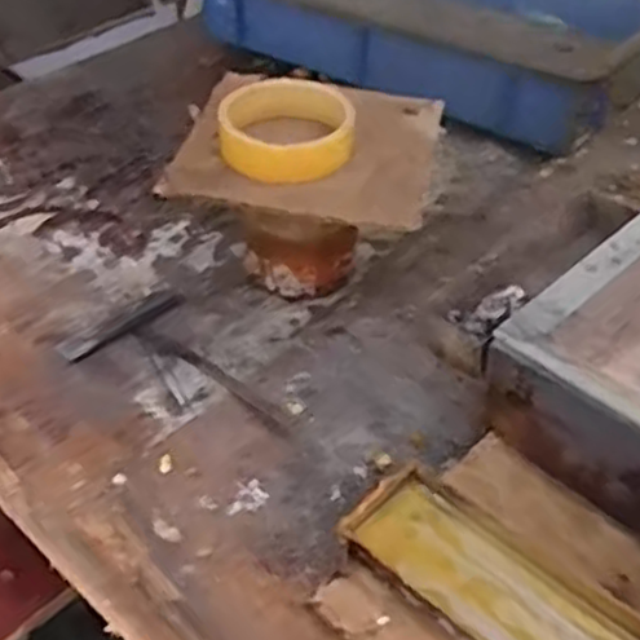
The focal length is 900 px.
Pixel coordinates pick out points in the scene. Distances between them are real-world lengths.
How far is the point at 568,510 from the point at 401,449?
97mm

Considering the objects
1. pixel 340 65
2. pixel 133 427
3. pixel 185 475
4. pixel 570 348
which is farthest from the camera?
pixel 340 65

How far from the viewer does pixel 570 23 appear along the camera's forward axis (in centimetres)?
94.7

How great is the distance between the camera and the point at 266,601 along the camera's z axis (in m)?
0.447

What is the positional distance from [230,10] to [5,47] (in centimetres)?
39.7

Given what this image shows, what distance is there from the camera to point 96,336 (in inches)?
24.33

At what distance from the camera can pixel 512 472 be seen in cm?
49.8

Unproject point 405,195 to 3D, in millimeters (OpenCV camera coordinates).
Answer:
(52, -75, 537)

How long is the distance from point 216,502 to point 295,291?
19.1cm

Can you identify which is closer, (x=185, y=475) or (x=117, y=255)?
(x=185, y=475)

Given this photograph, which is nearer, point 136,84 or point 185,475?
point 185,475

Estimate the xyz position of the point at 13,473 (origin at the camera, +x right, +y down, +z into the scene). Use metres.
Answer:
(-0.180, 0.090, 0.537)

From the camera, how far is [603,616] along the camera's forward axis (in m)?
0.432

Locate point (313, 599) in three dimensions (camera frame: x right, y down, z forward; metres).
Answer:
(-0.003, 0.136, 0.444)

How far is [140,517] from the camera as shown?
483 mm

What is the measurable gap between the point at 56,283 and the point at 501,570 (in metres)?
0.388

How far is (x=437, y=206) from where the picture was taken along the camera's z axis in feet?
2.430

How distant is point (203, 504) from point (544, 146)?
1.414 feet

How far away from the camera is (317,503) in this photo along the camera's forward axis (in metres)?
0.492

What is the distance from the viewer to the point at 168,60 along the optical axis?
3.006ft

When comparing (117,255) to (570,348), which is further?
(117,255)

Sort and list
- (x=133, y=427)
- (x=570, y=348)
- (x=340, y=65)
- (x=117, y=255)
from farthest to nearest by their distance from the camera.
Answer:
(x=340, y=65) > (x=117, y=255) > (x=133, y=427) > (x=570, y=348)

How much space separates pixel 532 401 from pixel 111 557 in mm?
231
